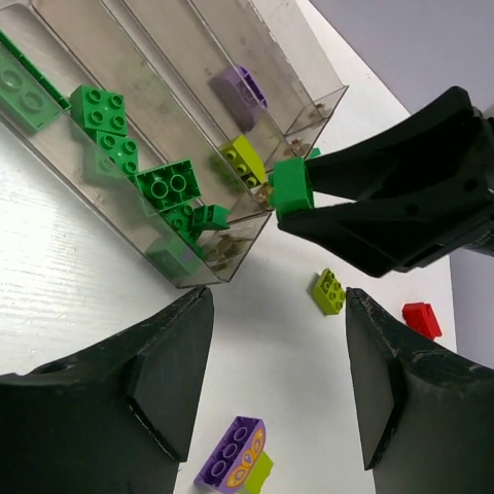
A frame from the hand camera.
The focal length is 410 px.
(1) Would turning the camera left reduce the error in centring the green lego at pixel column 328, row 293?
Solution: no
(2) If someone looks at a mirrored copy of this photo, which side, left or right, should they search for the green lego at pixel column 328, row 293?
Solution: left
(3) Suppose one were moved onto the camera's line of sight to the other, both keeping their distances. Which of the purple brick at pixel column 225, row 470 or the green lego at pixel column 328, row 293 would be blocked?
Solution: the green lego
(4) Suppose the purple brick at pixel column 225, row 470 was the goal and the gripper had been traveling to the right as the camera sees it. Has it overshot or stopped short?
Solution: overshot
